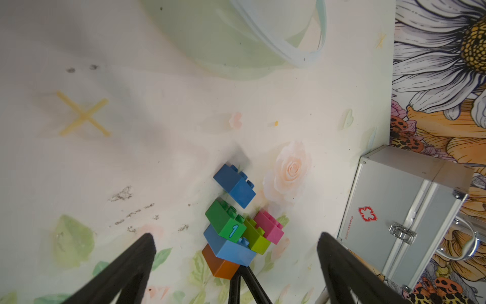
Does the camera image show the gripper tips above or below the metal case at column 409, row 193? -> below
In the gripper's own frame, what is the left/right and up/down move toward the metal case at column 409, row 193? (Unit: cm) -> right 35.2 / down 15.0
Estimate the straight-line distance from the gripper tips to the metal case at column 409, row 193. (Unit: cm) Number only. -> 43.6
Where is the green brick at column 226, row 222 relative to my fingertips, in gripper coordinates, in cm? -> left 1.1 / down 5.0 / forward 5.7
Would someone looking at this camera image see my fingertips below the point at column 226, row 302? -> no
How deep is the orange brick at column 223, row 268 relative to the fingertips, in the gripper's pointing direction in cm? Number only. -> 4.8
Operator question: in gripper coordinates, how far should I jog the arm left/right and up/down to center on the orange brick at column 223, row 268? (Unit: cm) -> left 1.6 / down 10.8
